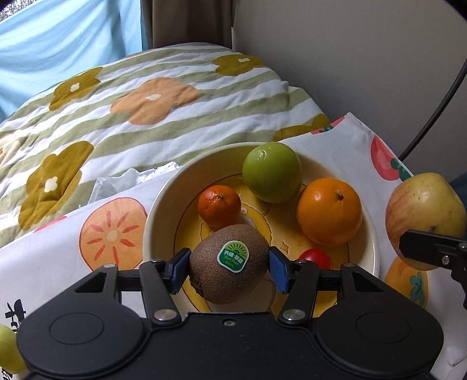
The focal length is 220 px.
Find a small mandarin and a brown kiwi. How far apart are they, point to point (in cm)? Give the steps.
Small mandarin: at (219, 206), depth ≈ 17.2 cm
Brown kiwi: at (229, 264), depth ≈ 12.4 cm
Difference in the image plane ≈ 3.4 cm
Depth difference = 17.2 - 12.4 = 4.8 cm
Distance = sqrt(difference in the image plane^2 + depth difference^2) = sqrt(3.4^2 + 4.8^2) = 5.9 cm
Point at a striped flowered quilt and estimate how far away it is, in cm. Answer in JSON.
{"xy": [146, 110], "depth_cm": 56.4}
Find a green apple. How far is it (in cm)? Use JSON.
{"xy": [272, 172], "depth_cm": 17.8}
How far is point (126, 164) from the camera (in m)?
0.45
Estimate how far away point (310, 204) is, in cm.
16.4
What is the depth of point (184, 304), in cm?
14.2
